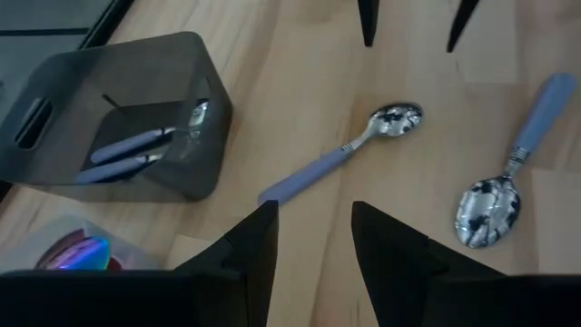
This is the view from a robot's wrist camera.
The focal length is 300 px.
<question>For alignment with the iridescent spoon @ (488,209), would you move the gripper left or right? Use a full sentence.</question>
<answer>The iridescent spoon @ (488,209) is positioned to the gripper's right.</answer>
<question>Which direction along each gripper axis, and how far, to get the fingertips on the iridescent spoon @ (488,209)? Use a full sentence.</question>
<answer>Measured from the fingertips in the gripper's own frame, the iridescent spoon @ (488,209) lies 0.130 metres to the right, 0.045 metres down and 0.089 metres forward.</answer>
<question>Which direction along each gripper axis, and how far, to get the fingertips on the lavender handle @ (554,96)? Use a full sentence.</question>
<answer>In the tool frame, the lavender handle @ (554,96) is offset from the fingertips by 0.199 metres to the right, 0.028 metres up and 0.142 metres forward.</answer>
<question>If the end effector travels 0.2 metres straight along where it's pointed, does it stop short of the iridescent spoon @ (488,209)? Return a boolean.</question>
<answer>False</answer>
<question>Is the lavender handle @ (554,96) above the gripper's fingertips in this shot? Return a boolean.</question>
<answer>True.</answer>
